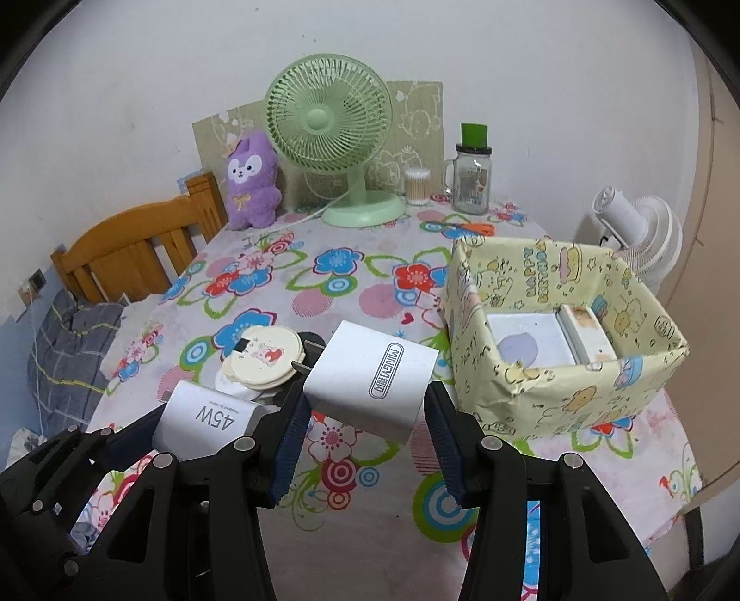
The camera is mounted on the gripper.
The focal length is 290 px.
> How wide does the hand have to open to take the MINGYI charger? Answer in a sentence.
The width across the MINGYI charger works out to 44 mm.
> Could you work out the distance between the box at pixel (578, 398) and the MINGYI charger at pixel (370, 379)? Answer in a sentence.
In the real scene, the box and the MINGYI charger are separated by 129 mm, point to point.
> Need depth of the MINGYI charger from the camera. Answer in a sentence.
Relative to the camera, the MINGYI charger sits at a depth of 107 mm.
